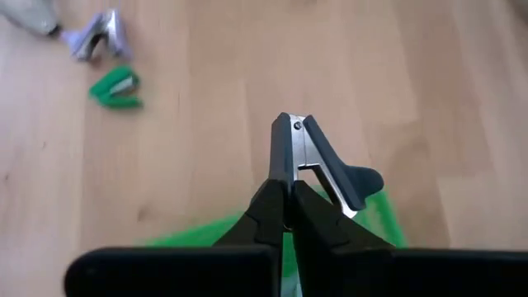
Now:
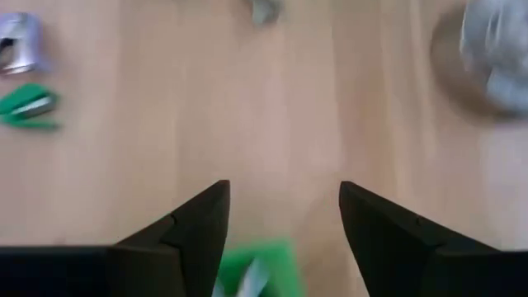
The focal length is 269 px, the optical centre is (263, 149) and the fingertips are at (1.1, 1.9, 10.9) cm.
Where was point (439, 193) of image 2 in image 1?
out of view
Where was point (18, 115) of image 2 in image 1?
[111, 95]
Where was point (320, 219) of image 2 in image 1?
[400, 173]
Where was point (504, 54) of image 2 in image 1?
out of view
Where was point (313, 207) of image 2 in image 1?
[390, 160]
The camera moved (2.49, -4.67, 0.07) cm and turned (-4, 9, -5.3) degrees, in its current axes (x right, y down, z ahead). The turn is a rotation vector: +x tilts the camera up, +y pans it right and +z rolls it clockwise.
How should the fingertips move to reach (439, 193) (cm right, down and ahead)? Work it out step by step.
Same point in image 1: out of view, so can't triangulate
Estimated depth: about 24.0 cm
Right of the camera: about 15.9 cm
Down from the camera: about 4.0 cm
From the fingertips = (right, down, depth) - fingertips = (15.9, 4.0, 24.0) - (1.1, 1.9, 10.9) = (14.8, 2.1, 13.1) cm
Would closing now pinch that exact spot? no
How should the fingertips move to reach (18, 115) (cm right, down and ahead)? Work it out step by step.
Same point in image 1: (111, 95)
Lens distortion: small
Without the rotation = (111, 95) rotated by (4, -9, 5.3) degrees = (53, 50)
Shift in y = 50 - 115 = -65 px
Pixels from centre = 50 - 149 = -99 px
Depth = (focal length * move down - pixels from centre * move ahead) / shift = (269 * (-4.67) - (-99) * 0.07) / (-65) = (-1256.23 - (-6.93)) / (-65) = -1249.3 / (-65) = 19.2 cm
Right of the camera: about -17.7 cm
Down from the camera: about -2.5 cm
From the fingertips = (right, down, depth) - fingertips = (-17.7, -2.5, 19.2) - (1.1, 1.9, 10.9) = (-18.8, -4.4, 8.3) cm
Would closing now pinch that exact spot? no
